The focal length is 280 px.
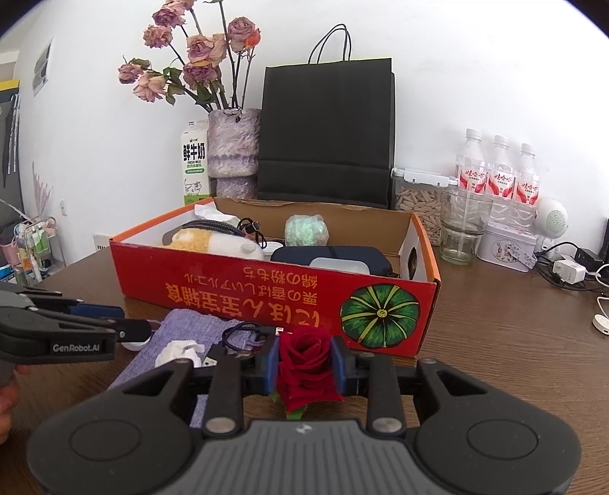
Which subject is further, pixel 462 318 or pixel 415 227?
pixel 415 227

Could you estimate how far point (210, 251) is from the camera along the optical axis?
1.010 ft

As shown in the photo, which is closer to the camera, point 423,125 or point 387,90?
point 387,90

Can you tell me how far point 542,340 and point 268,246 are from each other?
373 mm

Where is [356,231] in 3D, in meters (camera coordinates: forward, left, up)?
(0.414, -0.075, 0.065)

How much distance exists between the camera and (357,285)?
199 millimetres

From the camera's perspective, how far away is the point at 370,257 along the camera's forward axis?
0.332m

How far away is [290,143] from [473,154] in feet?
1.150

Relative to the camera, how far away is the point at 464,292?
31.8 cm

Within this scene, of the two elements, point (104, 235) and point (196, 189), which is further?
point (104, 235)

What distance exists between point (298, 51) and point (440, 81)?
317mm

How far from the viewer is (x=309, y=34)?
1.532ft

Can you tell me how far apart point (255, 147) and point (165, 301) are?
0.403 m

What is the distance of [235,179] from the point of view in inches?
22.22

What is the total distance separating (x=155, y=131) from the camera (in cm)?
71.6

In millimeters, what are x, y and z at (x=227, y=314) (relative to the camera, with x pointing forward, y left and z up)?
(248, 70, -36)

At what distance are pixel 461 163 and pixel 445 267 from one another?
0.222m

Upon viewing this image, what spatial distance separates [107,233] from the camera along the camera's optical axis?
1.002 metres

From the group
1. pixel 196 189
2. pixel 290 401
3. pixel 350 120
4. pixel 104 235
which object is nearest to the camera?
pixel 290 401

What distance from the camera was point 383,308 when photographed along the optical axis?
202 mm

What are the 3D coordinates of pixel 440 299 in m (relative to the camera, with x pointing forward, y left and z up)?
(0.305, -0.158, -0.028)

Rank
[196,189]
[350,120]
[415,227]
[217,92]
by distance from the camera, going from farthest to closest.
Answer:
1. [196,189]
2. [217,92]
3. [350,120]
4. [415,227]

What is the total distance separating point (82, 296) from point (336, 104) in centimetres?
50.0
